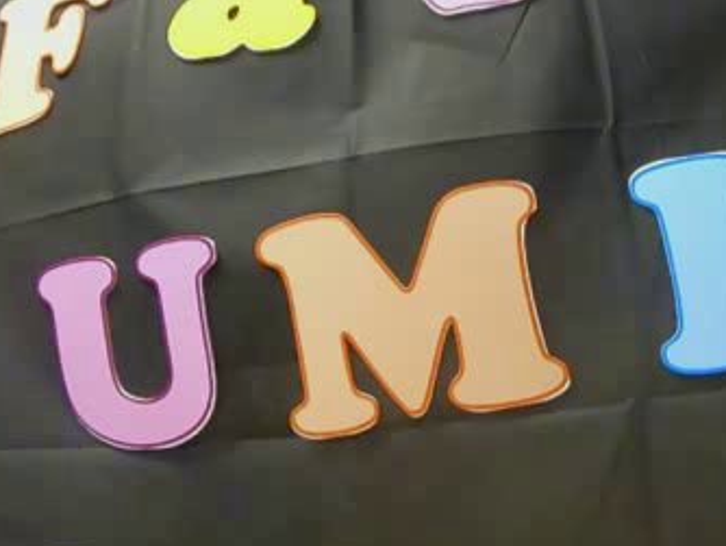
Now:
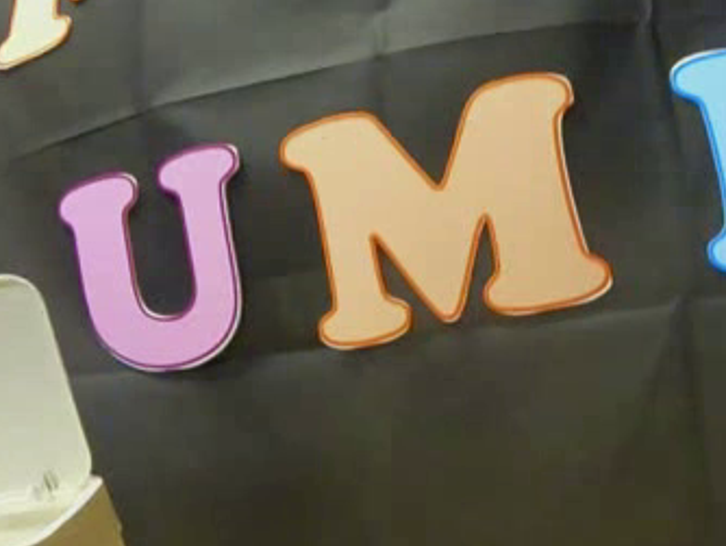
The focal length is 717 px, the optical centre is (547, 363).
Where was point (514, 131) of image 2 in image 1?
[479, 237]
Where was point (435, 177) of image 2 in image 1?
[404, 279]
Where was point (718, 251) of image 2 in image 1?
[671, 353]
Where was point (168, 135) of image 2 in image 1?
[146, 223]
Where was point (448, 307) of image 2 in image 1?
[415, 404]
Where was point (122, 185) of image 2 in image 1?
[101, 269]
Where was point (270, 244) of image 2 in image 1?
[245, 336]
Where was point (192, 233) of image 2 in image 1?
[168, 321]
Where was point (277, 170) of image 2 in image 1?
[252, 266]
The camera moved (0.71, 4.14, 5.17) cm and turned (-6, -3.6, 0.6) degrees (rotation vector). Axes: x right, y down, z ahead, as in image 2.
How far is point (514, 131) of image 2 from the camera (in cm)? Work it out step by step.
Same point in image 1: (479, 237)
Lens distortion: too large to triangulate
Depth ≈ 87.3 cm
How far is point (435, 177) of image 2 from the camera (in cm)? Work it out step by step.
Same point in image 1: (404, 279)
Lens distortion: too large to triangulate
Depth ≈ 87.8 cm
